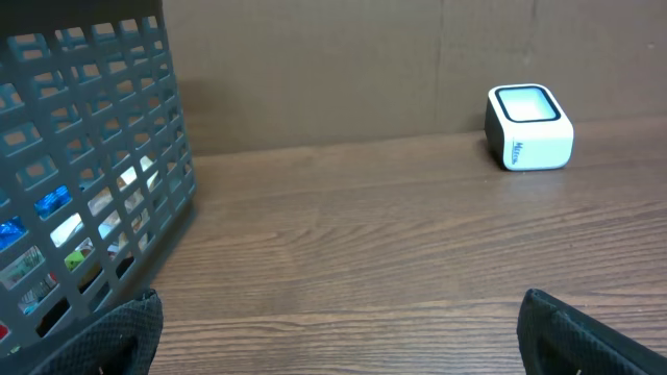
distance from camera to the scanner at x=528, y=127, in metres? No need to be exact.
The scanner at x=528, y=127 appears at a camera distance of 0.45 m.
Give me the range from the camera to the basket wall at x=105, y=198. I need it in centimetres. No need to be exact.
The distance between the lens and the basket wall at x=105, y=198 is 27 cm.
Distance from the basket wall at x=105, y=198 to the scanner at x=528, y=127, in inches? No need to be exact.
The scanner at x=528, y=127 and the basket wall at x=105, y=198 are 19 in apart.
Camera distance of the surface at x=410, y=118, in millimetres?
The surface at x=410, y=118 sits 609 mm from the camera.
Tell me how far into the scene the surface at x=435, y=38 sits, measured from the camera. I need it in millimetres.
From the lens, the surface at x=435, y=38 is about 546 mm away.
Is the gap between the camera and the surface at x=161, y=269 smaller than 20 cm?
No
